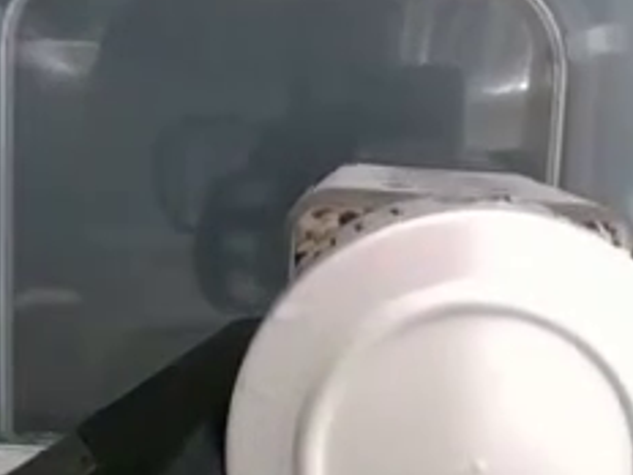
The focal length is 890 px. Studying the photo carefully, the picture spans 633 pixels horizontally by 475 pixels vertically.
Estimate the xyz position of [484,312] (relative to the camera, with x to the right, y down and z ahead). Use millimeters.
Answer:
(16, 7, 86)

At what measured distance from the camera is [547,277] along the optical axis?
8.6cm

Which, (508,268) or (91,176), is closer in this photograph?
(508,268)

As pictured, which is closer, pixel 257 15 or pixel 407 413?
pixel 407 413

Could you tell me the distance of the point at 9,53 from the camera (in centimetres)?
19.9

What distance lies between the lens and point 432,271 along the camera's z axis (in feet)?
0.285

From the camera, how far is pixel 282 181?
0.196 metres

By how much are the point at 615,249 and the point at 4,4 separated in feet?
0.516

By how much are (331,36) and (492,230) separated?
0.113 meters

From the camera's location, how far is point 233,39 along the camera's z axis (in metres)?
0.193

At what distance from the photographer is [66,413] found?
0.210 meters

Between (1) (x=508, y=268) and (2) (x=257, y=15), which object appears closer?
(1) (x=508, y=268)

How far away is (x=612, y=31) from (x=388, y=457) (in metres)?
0.122

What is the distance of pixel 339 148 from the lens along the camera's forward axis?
7.64 inches

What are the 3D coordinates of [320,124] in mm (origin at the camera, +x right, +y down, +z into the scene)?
(1, -25, 194)

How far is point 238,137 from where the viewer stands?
0.196 metres
